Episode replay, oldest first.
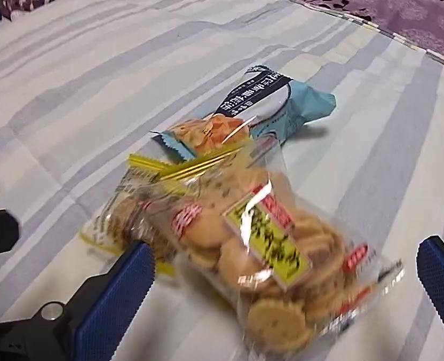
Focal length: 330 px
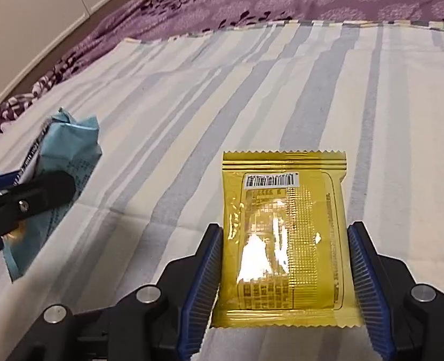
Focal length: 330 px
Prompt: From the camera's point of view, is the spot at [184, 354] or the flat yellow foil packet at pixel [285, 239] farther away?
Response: flat yellow foil packet at pixel [285, 239]

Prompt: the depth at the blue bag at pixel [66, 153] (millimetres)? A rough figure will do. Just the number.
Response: 168

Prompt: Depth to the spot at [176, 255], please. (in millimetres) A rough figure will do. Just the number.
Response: 230

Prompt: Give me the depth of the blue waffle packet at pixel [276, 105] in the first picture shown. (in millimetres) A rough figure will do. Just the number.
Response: 192

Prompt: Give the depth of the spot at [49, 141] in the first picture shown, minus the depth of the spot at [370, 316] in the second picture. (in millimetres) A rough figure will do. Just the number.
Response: 161

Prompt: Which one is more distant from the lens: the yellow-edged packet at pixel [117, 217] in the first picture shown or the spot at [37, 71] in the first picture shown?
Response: spot at [37, 71] in the first picture shown

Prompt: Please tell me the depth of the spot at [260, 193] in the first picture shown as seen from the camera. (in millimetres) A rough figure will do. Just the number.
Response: 123

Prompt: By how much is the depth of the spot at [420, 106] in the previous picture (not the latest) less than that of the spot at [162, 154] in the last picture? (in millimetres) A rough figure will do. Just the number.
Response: 75

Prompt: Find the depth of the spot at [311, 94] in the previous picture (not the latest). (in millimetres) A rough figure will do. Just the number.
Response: 202

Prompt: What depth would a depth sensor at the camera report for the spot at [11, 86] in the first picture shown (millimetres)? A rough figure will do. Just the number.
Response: 303

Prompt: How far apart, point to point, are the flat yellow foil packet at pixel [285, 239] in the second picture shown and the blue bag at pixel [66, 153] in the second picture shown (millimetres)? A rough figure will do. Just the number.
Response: 126

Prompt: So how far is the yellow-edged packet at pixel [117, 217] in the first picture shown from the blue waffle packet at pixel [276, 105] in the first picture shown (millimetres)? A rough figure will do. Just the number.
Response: 112

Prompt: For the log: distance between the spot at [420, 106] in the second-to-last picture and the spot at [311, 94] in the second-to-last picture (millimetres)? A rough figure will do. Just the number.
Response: 125

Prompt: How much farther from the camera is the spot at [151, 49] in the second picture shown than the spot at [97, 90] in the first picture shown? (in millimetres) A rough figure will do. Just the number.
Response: 413

